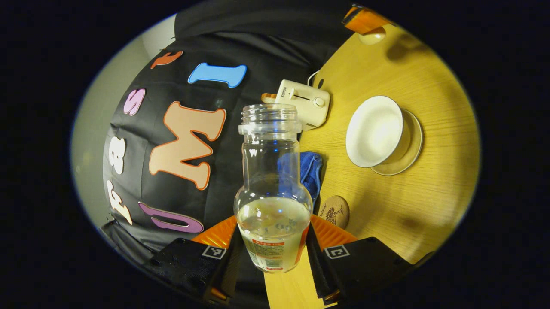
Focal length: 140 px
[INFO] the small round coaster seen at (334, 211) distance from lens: 20.3 centimeters
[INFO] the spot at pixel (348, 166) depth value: 22.0 centimeters
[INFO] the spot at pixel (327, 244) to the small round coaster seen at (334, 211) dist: 15.1 centimeters
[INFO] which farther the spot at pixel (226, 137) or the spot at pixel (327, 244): the spot at pixel (226, 137)
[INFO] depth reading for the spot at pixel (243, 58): 47.9 centimeters
